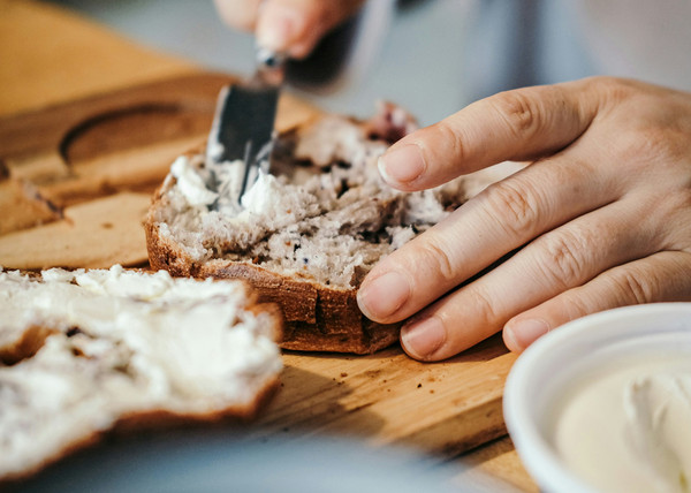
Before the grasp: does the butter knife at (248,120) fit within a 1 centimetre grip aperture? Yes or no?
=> no
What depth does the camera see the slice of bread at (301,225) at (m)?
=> About 0.304 metres from the camera.
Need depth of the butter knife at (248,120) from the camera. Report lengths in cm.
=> The depth is 36.3 centimetres.
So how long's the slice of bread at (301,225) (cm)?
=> It's 10.1 centimetres long.
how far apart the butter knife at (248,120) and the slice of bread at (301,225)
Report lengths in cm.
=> 7.3 centimetres
